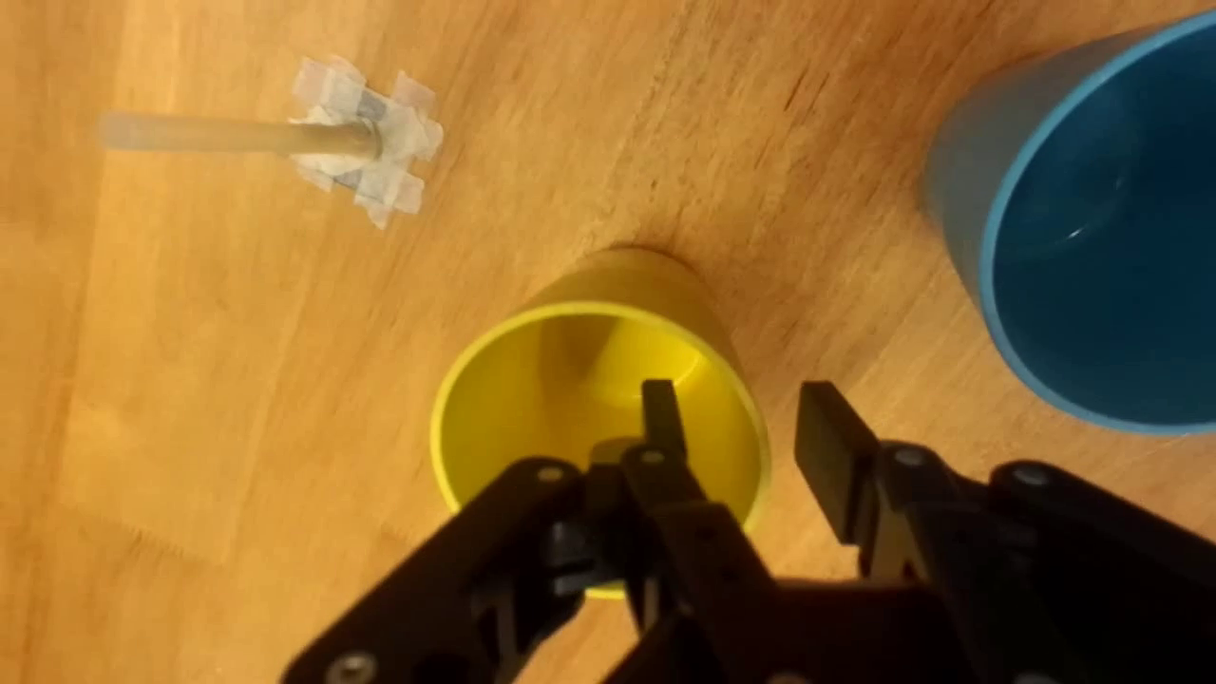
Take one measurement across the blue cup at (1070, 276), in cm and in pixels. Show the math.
Real span ≈ 7.1 cm
Edge pixels: (1070, 50), (1070, 412)
Apparent span = 412 − 50 = 362 px
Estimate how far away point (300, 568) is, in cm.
30.1
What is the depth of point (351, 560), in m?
0.295
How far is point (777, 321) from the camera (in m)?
0.227
